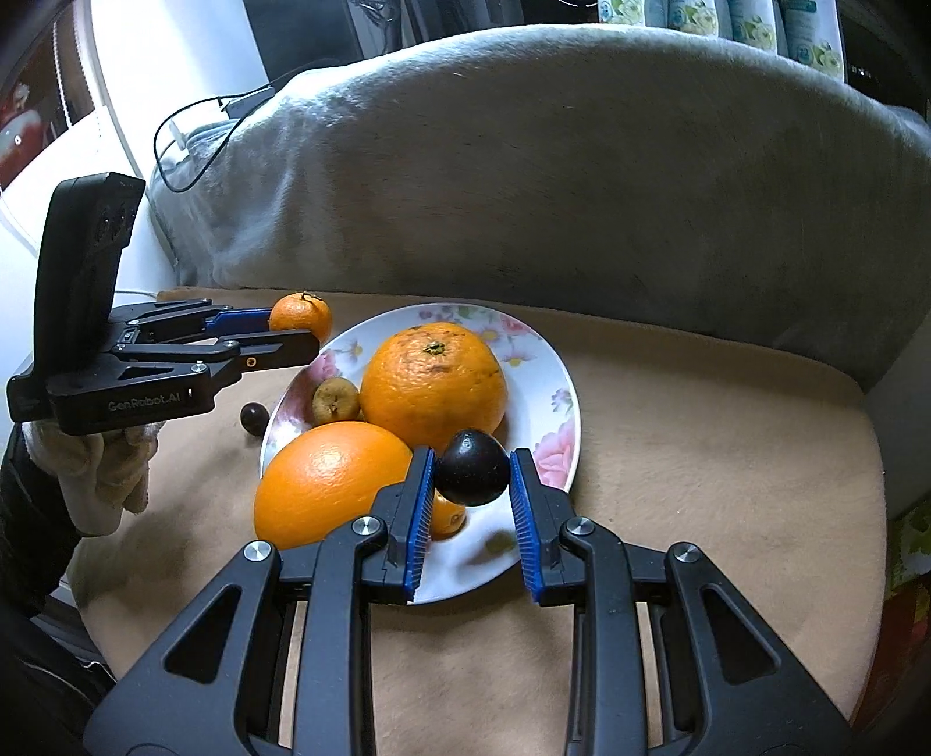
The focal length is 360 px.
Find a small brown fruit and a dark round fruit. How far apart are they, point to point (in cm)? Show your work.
Small brown fruit: at (336, 400), depth ≈ 17.2 cm
Dark round fruit: at (472, 467), depth ≈ 11.2 cm
Difference across the image ≈ 6.9 cm
Depth difference = 17.2 − 11.2 = 6.0 cm
Total distance = √(difference across the image² + depth difference²) = √(6.9² + 6.0²) = 9.1 cm
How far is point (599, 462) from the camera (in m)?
0.167
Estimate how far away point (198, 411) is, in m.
0.112
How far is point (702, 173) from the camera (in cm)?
12.1
